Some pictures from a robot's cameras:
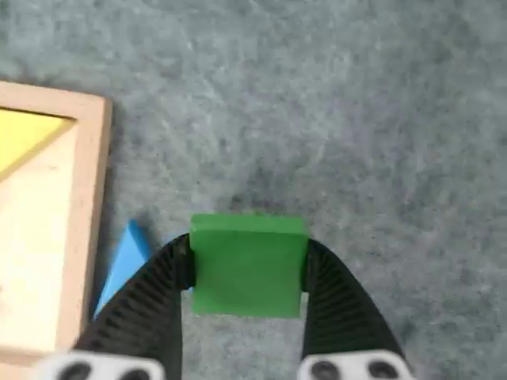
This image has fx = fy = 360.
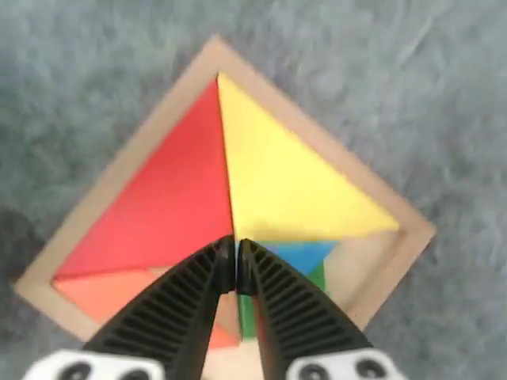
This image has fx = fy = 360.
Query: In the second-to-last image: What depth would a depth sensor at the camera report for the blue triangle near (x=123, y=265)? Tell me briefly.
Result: The camera is 14.2 centimeters from the blue triangle near (x=123, y=265).
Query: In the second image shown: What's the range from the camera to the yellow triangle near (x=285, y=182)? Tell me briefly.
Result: Depth: 14.6 centimeters.
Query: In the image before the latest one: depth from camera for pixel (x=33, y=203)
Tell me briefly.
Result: Maybe 14.4 centimeters.
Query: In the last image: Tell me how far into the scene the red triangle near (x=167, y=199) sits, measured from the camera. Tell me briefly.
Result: Roughly 14.2 centimeters.
